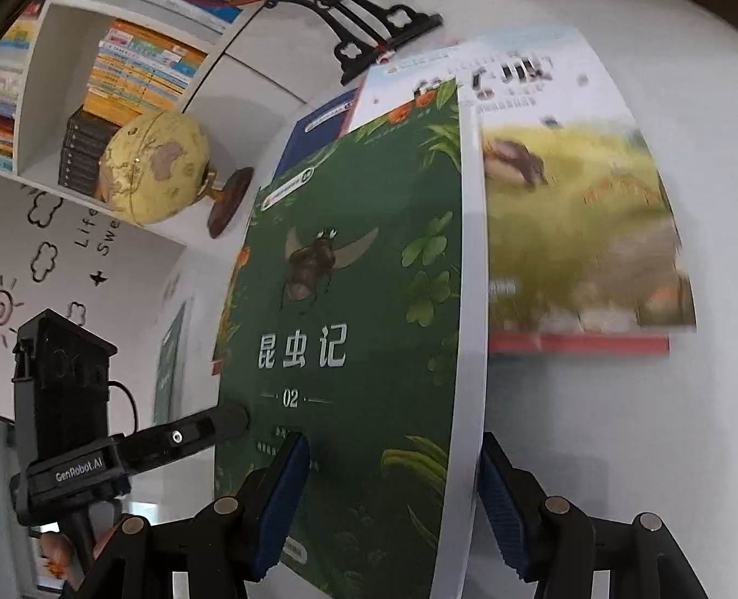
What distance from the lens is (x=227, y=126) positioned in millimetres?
505

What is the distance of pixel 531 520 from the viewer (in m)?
0.058

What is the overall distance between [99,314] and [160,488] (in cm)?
150.7

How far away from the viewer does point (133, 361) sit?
1.444m

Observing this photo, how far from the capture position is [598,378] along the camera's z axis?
0.299 ft

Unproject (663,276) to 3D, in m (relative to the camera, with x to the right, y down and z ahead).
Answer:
(0.092, -0.012, 0.076)

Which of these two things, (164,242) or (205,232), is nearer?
(205,232)

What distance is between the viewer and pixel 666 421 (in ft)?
0.225

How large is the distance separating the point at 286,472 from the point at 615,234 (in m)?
0.132

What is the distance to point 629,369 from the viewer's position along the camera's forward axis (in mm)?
84

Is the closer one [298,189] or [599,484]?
[599,484]

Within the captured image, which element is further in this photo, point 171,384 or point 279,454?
point 171,384

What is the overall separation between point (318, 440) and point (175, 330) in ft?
1.724

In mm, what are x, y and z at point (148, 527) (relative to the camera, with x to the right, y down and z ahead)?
(-57, 54, 56)

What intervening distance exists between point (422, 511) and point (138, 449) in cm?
12.5

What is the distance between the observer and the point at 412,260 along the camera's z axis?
0.386 feet

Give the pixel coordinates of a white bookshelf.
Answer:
(56, 67)

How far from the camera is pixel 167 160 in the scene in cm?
38.5

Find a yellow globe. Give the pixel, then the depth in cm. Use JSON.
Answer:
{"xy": [157, 174], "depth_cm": 38.3}
